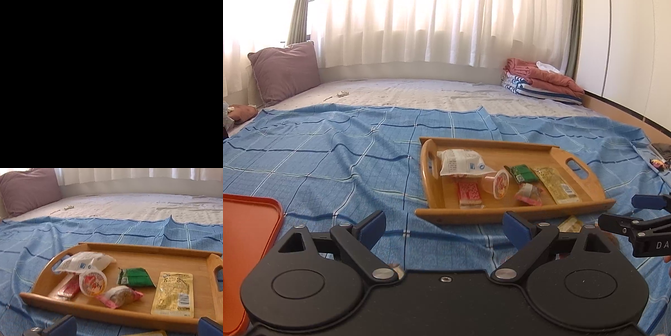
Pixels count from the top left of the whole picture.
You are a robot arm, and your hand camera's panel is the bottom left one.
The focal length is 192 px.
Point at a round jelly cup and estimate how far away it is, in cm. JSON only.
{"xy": [93, 283], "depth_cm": 31.7}
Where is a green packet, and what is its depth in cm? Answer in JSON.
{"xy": [135, 277], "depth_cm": 34.0}
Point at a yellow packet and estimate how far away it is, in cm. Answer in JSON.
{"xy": [174, 293], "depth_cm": 31.9}
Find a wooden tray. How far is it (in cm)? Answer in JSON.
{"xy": [182, 261], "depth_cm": 43.0}
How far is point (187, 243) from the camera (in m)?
0.535
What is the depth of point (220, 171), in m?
1.341
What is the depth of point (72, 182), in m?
1.600
